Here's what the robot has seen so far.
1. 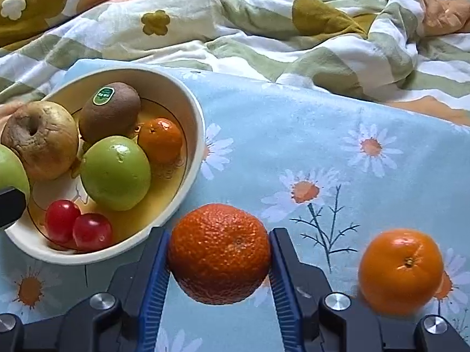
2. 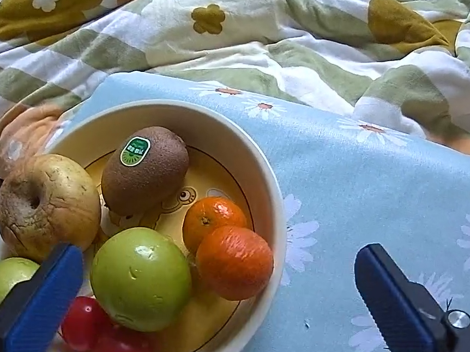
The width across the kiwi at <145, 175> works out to 4.5 cm.
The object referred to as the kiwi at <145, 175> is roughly 6.6 cm long.
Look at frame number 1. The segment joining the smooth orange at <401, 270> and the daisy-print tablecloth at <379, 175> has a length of 10.3 cm.
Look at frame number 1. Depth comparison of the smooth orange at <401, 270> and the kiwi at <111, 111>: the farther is the kiwi.
